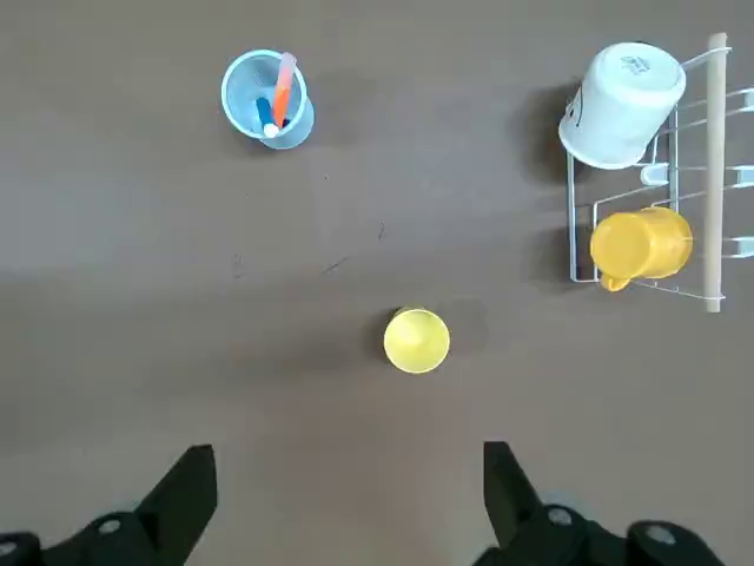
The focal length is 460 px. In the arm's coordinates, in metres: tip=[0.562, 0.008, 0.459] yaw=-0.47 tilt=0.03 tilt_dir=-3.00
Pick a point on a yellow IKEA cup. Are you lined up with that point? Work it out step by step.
Yellow IKEA cup: at (417, 336)
Going straight down, the gripper lands at: (381, 281)
Gap right in the picture: about 0.044 m
Gap up in the picture: about -0.056 m
Picture right, in the arm's axes = (cos(yaw), sin(yaw)) = (cos(-0.47), sin(-0.47)) = (0.892, -0.453)
Picture up, in the arm's axes = (-sin(yaw), cos(yaw)) = (0.453, 0.892)
Move = gap right * picture right + gap up * picture up = 0.044 * (0.892, -0.453) + (-0.056) * (0.453, 0.892) = (0.014, -0.070) m
Goal = tip + move = (0.562, 0.008) + (0.014, -0.070) = (0.576, -0.062) m
Length of the move = sqrt(0.014^2 + (-0.070)^2) = 0.071 m
Lined up (within 0.02 m)? 0.071 >= 0.02, so no
